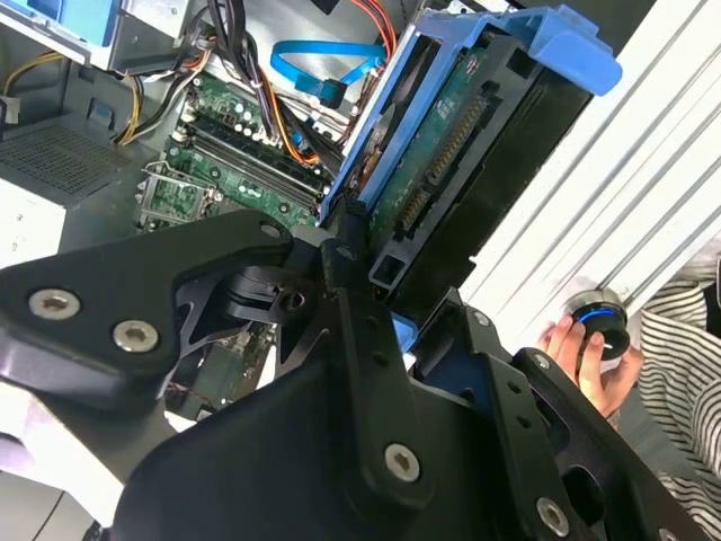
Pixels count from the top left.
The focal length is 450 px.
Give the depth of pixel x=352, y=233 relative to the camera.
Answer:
5.3 inches.
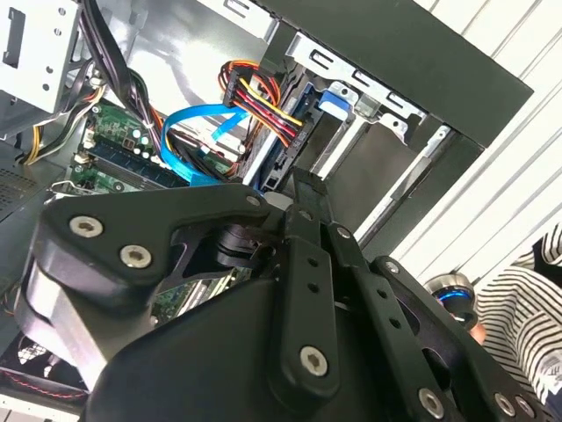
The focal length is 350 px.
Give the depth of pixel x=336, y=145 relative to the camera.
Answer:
8.3 inches.
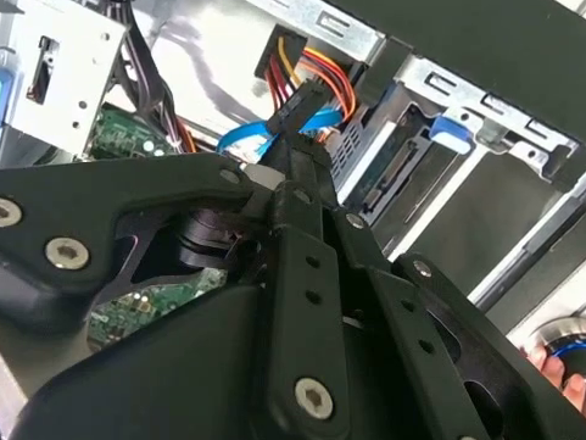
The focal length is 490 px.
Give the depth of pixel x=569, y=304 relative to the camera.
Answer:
18.7 inches.
